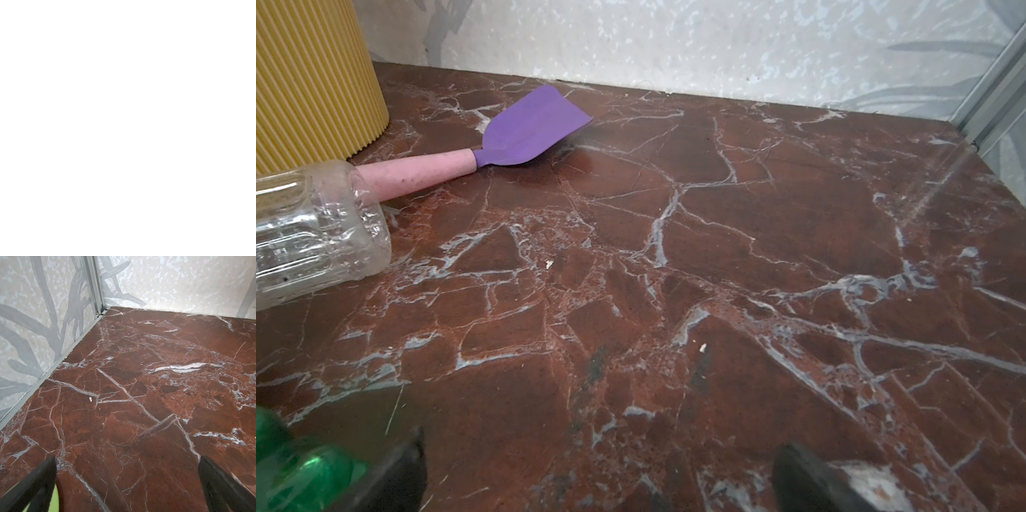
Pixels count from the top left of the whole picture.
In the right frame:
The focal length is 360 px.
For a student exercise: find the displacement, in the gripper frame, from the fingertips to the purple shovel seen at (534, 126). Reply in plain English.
To get to the purple shovel seen at (534, 126): 4.5 centimeters to the left, 4.6 centimeters up and 23.9 centimeters forward.
